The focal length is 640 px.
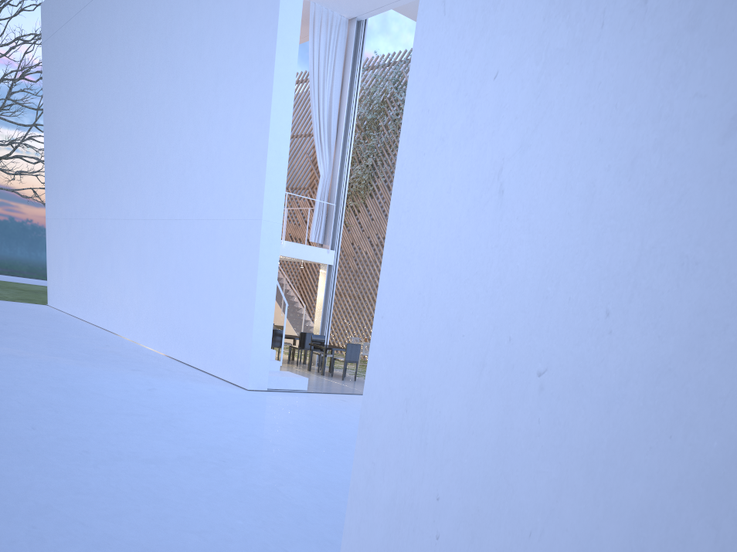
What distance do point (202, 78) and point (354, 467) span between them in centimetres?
623

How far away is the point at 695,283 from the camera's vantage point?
0.73 metres

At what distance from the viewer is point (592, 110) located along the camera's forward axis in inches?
35.0

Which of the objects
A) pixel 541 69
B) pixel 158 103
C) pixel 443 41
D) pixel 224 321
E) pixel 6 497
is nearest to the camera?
pixel 541 69

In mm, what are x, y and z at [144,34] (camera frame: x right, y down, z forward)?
(-2356, -2348, 8118)

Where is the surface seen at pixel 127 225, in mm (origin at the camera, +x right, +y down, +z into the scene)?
(-2908, -560, 8440)

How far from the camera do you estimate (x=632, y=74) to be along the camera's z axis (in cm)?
86

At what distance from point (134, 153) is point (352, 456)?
5.70 metres

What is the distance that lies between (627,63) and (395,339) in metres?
0.48

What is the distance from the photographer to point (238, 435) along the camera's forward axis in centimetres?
393

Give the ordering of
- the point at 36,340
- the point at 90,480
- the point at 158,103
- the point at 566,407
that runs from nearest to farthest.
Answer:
the point at 566,407 < the point at 90,480 < the point at 36,340 < the point at 158,103

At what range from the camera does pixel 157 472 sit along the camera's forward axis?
291 centimetres

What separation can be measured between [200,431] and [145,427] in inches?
12.7

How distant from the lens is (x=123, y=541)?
80.4 inches

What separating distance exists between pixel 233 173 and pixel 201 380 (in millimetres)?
1774

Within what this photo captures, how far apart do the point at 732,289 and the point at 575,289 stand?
7.5 inches

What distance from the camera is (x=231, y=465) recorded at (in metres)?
3.20

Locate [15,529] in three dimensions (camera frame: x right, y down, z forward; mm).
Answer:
(-1217, 812, 2022)

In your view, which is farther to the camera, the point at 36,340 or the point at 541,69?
the point at 36,340

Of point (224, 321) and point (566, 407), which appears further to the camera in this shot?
point (224, 321)

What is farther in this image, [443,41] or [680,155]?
[443,41]

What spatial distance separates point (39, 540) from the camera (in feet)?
6.43

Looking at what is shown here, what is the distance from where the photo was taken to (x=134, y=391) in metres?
4.87
